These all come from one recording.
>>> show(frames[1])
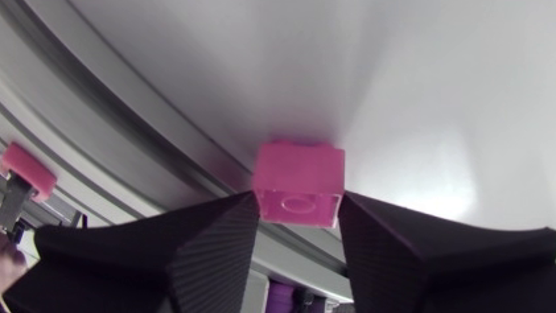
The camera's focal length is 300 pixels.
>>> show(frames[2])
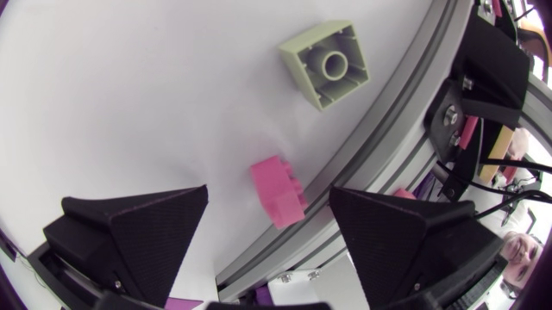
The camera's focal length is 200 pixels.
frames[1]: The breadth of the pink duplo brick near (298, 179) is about 2.9 centimetres.
